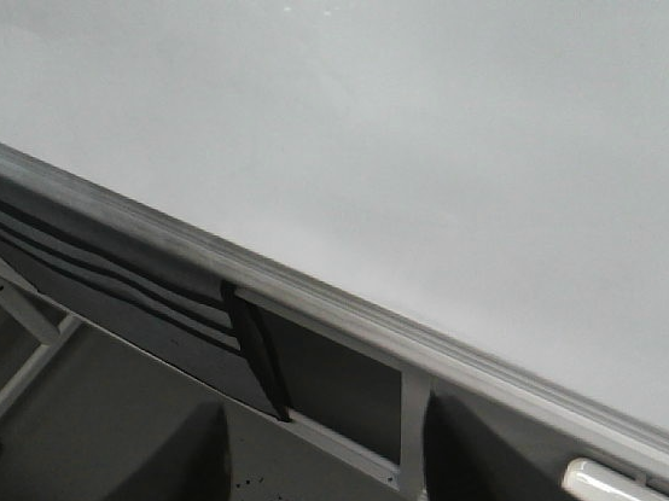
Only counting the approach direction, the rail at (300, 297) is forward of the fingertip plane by 6.3 inches.
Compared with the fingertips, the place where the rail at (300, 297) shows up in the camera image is higher.
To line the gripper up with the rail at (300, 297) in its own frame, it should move 0.4 inches to the left and 1.5 inches down.
